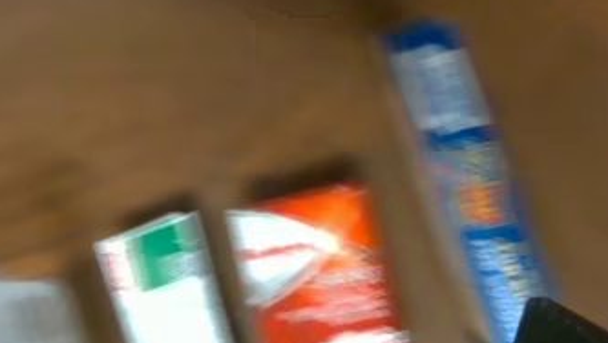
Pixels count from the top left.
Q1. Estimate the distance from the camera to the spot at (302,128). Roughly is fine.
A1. 35cm

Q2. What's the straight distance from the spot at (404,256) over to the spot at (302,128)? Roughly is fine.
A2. 9cm

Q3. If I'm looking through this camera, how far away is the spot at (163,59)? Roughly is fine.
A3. 36cm

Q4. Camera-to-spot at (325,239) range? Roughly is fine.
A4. 31cm

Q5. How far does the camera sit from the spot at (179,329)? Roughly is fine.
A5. 31cm

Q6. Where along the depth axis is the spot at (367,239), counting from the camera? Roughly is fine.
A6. 31cm

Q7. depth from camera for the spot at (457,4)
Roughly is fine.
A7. 36cm

